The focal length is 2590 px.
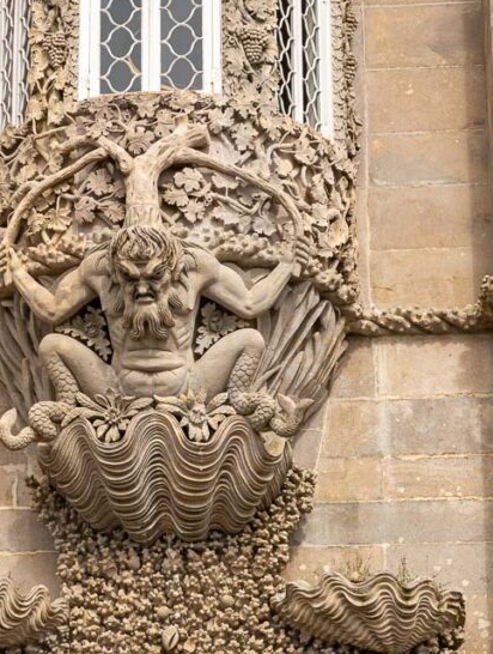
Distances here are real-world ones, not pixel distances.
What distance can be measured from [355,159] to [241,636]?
3012 millimetres

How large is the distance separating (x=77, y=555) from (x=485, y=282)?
8.89ft

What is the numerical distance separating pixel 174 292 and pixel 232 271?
1.43ft

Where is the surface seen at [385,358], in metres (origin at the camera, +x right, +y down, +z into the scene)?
(0.79, 0.18, 14.71)

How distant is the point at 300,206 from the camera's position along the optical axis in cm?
1450

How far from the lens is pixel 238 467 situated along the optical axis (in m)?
13.9

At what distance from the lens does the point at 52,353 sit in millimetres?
14141

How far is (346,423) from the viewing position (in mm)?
14551

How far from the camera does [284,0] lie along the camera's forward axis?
15137 mm

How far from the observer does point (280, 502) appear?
1417cm

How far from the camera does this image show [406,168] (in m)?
15.2

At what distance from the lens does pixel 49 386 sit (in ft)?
46.7

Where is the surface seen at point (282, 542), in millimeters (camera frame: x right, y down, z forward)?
(197, 1162, 14089)

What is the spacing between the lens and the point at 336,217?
48.2ft

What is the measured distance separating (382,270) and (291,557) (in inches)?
72.0

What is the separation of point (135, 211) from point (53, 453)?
138 cm

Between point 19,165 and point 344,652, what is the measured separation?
330 cm

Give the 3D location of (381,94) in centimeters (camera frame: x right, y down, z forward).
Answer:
(80, -138, 1537)
